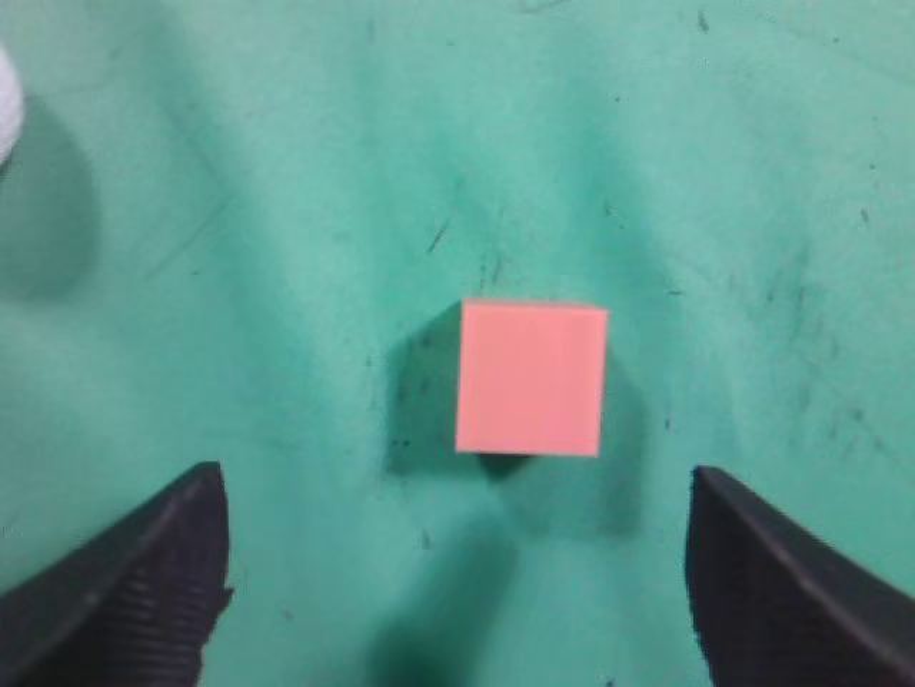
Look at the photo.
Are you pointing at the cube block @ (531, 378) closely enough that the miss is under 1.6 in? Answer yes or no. yes
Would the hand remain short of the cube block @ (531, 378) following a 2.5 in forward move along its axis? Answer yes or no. no
